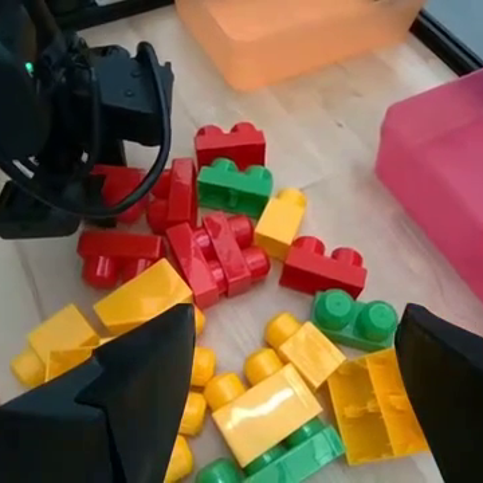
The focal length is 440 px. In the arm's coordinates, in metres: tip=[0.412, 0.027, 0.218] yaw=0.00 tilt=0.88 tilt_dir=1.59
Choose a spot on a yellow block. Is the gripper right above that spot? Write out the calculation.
Yellow block: at (156, 289)
Where the gripper would land: (280, 423)
Offset right in the image: about -0.089 m
Offset up in the image: about 0.091 m
Image right, in the arm's axes = (cos(yaw), sin(yaw)) = (cos(0.00), sin(0.00)) = (1.000, 0.000)
Image up, in the arm's axes = (-sin(yaw), cos(yaw)) = (0.000, 1.000)
Move = offset right * image right + offset up * image up = -0.089 * (1.000, 0.000) + 0.091 * (0.000, 1.000) = (-0.089, 0.091) m
New position = tip + move = (0.412, 0.027) + (-0.089, 0.091) = (0.323, 0.118) m
Length of the move = sqrt((-0.089)^2 + 0.091^2) = 0.127 m
Lined up (within 0.02 m)? 0.127 >= 0.02, so no
